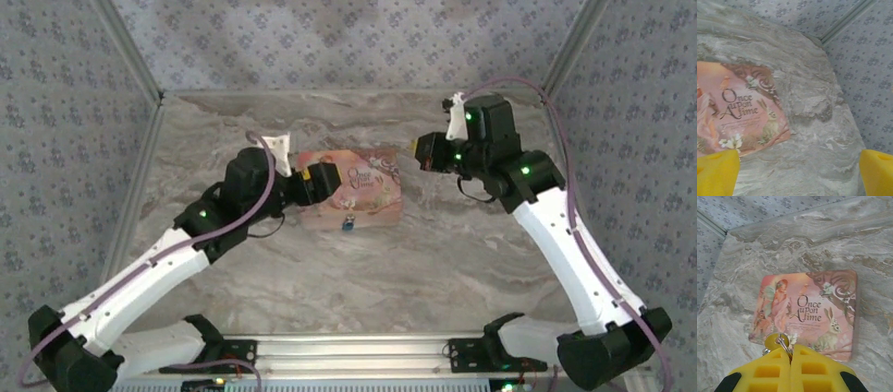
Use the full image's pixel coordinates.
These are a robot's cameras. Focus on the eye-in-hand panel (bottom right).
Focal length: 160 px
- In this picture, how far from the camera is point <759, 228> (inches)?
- Around 26.5 in.
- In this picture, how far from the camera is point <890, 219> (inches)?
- Around 16.2 in.
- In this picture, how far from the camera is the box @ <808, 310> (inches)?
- Around 13.5 in.
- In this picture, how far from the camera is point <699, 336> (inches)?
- Around 24.6 in.
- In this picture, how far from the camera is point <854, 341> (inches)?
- Around 11.5 in.
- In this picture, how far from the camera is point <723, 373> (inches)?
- Around 19.8 in.
